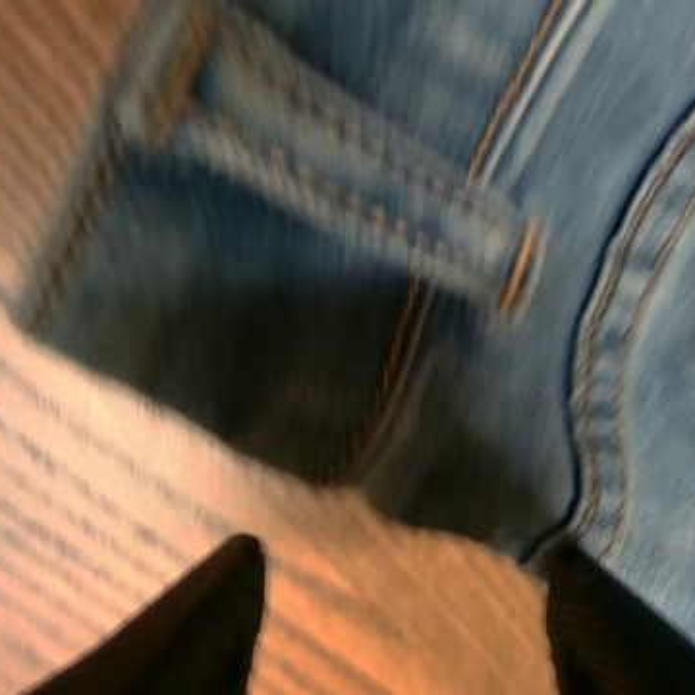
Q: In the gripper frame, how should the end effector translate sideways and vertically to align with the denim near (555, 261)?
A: Right 0.023 m; up 0.042 m.
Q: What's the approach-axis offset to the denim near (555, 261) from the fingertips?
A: ~0.020 m.
